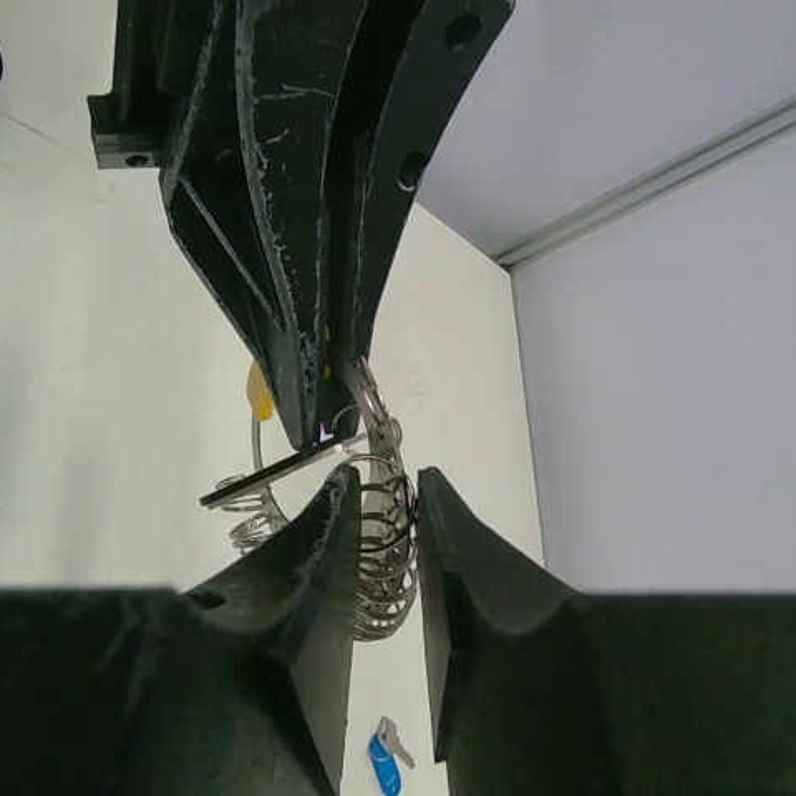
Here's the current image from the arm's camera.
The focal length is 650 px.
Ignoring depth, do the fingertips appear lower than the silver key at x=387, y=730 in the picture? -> No.
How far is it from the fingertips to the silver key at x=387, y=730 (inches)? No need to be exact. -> About 17 inches.
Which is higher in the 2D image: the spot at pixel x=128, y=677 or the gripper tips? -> The gripper tips.
